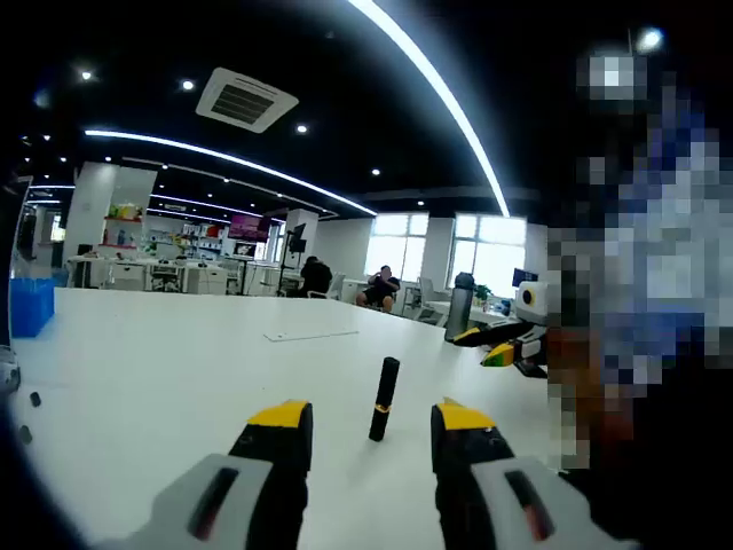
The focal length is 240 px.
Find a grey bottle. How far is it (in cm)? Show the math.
Pixel: (456, 323)
Edge pixels: (454, 337), (467, 273)
Size in the image = √((467 - 454)² + (337 - 273)²) = 65 px
Actual size ≈ 21.4 cm
Depth = focal length × actual size / size in the image = 240 × 21.4 / 65 = 79.0 cm
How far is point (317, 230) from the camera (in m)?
7.008
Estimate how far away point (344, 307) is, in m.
1.205
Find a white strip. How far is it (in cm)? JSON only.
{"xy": [466, 131], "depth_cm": 192.0}
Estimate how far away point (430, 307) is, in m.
2.536
